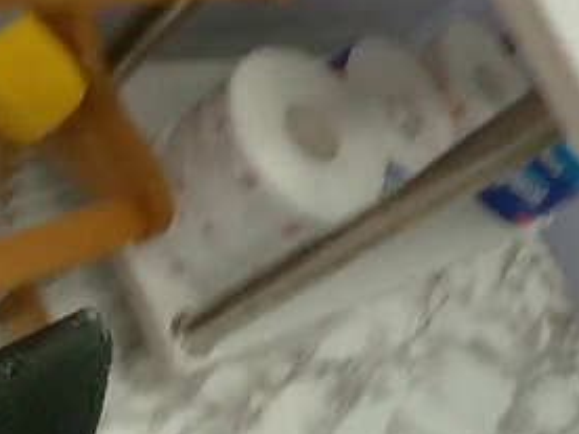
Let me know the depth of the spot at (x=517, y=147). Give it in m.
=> About 0.328 m.
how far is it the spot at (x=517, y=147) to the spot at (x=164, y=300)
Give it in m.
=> About 0.244 m.
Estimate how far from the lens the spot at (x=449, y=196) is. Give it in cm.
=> About 35.8 cm.
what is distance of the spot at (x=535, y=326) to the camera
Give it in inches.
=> About 31.5 in.
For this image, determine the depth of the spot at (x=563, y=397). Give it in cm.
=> About 77.6 cm.
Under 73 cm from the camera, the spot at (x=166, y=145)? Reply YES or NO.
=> YES.
